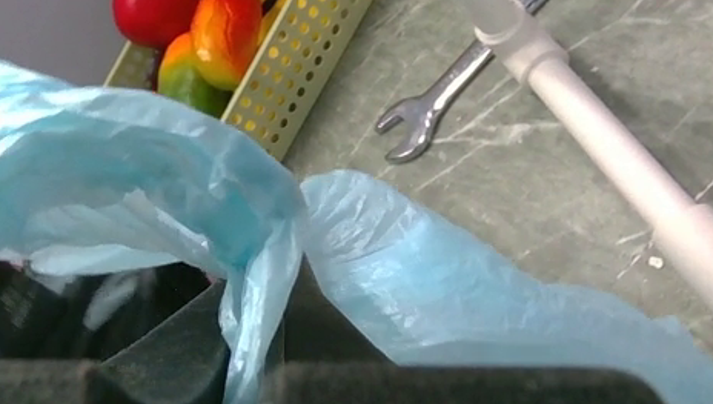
I want to know how far pixel (x=43, y=358) is from the camera.
a. 0.668 m b. 0.315 m c. 0.148 m
b. 0.315 m
What's the spatial distance between pixel (x=301, y=307) and pixel (x=420, y=143)?
a. 0.221 m b. 0.124 m c. 0.394 m d. 0.701 m
c. 0.394 m
So how far is pixel (x=294, y=338) from pixel (x=520, y=57)?
a. 0.168 m b. 0.369 m c. 0.809 m d. 1.776 m
b. 0.369 m
Work out how far pixel (x=94, y=31) is from pixel (x=43, y=358).
a. 0.482 m b. 0.251 m
a. 0.482 m
Depth of pixel (x=301, y=307) from the viewer?
a. 0.099 m b. 0.065 m c. 0.042 m d. 0.153 m
a. 0.099 m
Depth-wise, pixel (x=420, y=143) or pixel (x=294, y=338): which comes first?
a. pixel (x=420, y=143) b. pixel (x=294, y=338)
b. pixel (x=294, y=338)
distance from camera to pixel (x=593, y=45)?
a. 0.433 m b. 1.207 m c. 0.723 m
a. 0.433 m
